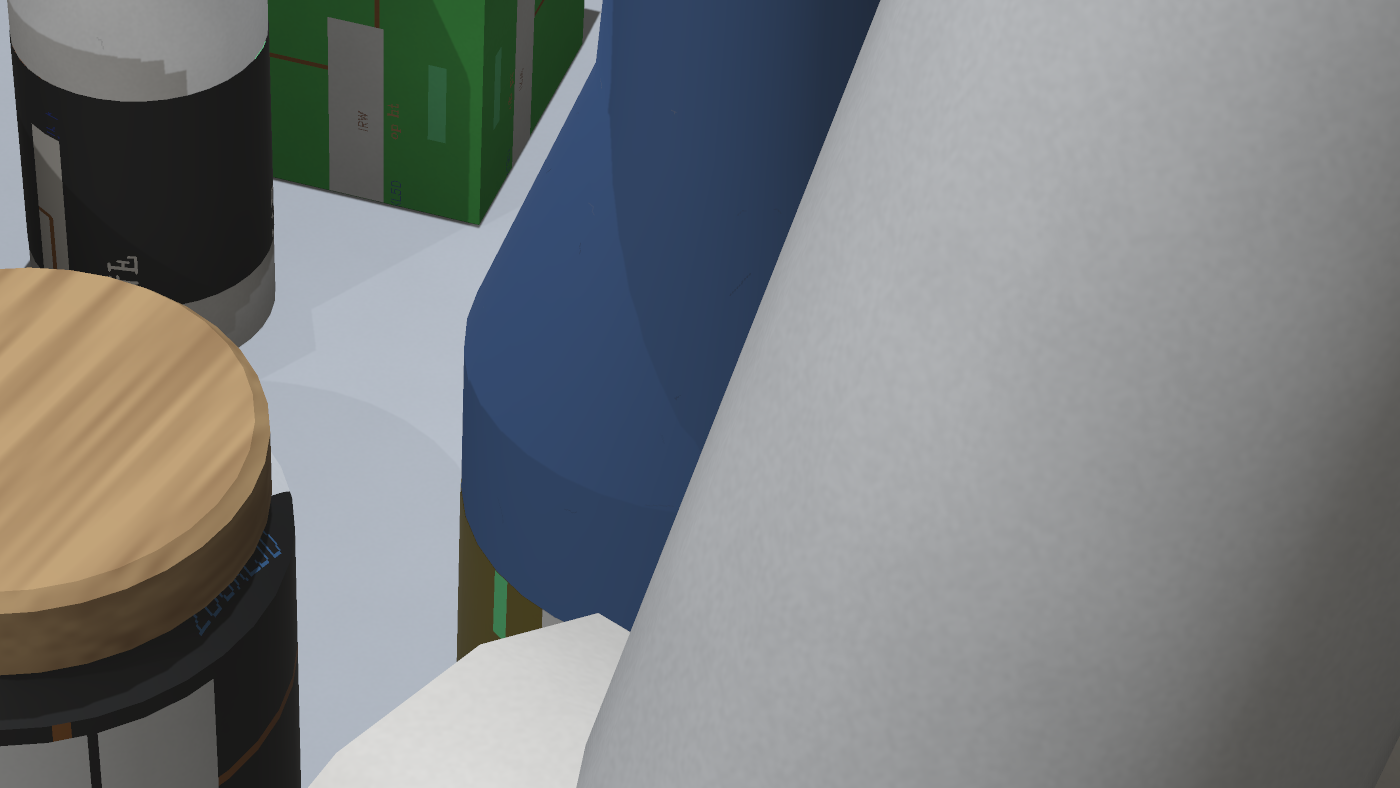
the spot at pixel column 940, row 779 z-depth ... 0.227 metres
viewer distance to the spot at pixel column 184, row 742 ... 0.443 metres
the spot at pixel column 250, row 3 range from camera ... 0.565 metres
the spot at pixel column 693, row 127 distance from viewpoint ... 0.360 metres
